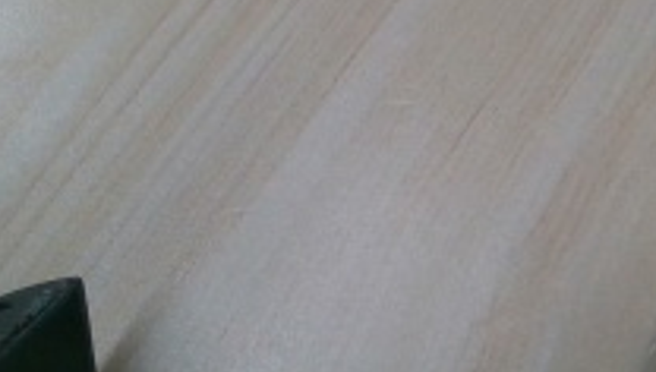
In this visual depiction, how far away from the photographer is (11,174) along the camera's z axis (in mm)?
120

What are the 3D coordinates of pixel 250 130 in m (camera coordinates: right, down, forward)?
(-0.013, -0.009, 0.123)

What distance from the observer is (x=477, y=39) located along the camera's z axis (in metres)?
0.13

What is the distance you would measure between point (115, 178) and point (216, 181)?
17 millimetres

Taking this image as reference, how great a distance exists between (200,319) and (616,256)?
2.61 inches

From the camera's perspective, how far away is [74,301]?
0.266ft

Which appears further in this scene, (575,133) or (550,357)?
(575,133)

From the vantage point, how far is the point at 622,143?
11.9 centimetres

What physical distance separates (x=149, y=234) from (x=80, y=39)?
0.154ft

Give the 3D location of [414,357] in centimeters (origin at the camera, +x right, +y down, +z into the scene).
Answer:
(1.3, 2.6, 9.9)

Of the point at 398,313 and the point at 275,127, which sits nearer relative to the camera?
the point at 398,313

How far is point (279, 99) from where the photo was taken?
127 mm

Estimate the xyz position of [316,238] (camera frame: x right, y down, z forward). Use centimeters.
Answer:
(-0.2, 0.9, 11.1)

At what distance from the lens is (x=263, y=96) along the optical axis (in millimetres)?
128

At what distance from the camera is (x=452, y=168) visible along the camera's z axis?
11.7cm

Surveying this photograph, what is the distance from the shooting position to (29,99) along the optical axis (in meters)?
0.13

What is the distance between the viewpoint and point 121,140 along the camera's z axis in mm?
123

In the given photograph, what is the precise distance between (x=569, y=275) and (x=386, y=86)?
0.05m

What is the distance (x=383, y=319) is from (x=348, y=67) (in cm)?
5.1
